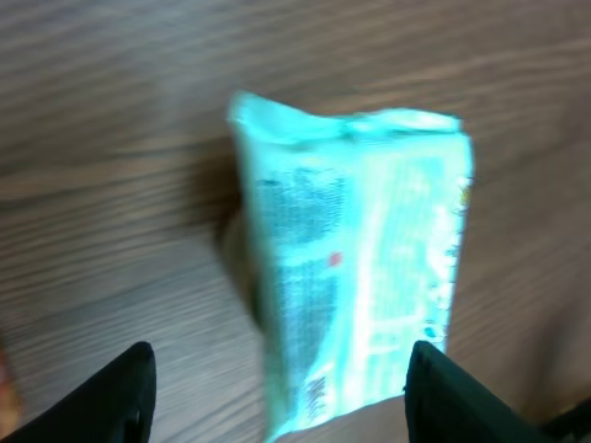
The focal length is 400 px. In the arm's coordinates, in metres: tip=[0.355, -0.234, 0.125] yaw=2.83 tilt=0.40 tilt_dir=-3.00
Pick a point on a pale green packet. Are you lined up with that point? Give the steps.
Pale green packet: pixel (357, 179)
Where the gripper would land: (186, 219)
Gap right in the image: about 0.034 m
Gap up in the image: about 0.039 m
Image right, in the arm's axes = (cos(yaw), sin(yaw)) = (cos(2.83), sin(2.83)) = (-0.952, 0.307)
Image up, in the arm's axes = (-sin(yaw), cos(yaw)) = (-0.307, -0.952)
Move = gap right * image right + gap up * image up = 0.034 * (-0.952, 0.307) + 0.039 * (-0.307, -0.952) = (-0.044, -0.027) m
Target = tip + move = (0.355, -0.234) + (-0.044, -0.027) = (0.311, -0.261) m
Length of the move = sqrt((-0.044)^2 + (-0.027)^2) = 0.052 m
Lined up (within 0.02 m)? 0.052 >= 0.02, so no
